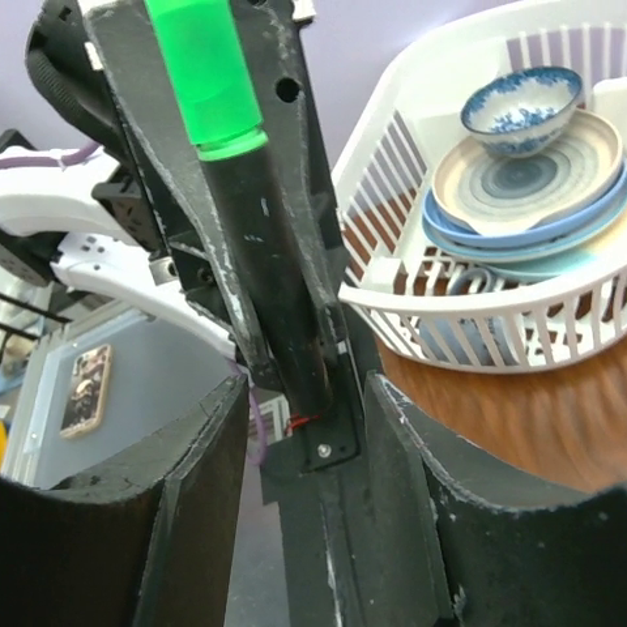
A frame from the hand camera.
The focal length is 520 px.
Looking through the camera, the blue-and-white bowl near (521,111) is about 57 cm away.
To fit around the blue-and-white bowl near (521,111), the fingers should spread 12 cm.
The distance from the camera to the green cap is 10 cm.
